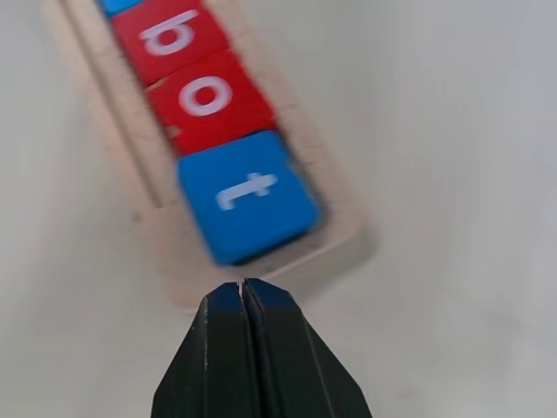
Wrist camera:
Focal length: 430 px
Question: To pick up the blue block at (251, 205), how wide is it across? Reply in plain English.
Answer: Side to side, the width of the blue block at (251, 205) is about 31 millimeters.

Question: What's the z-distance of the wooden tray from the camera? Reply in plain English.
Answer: The depth of the wooden tray is 137 millimeters.

